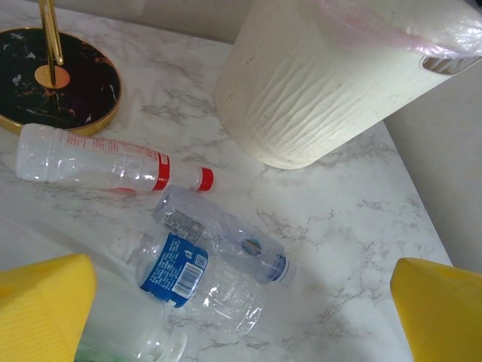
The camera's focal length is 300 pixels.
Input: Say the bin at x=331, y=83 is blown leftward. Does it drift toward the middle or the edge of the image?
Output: the middle
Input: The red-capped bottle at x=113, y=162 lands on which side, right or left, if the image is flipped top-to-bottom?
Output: left
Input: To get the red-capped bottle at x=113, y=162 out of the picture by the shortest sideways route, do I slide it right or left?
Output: left
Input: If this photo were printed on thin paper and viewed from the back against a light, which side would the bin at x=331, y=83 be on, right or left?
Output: left
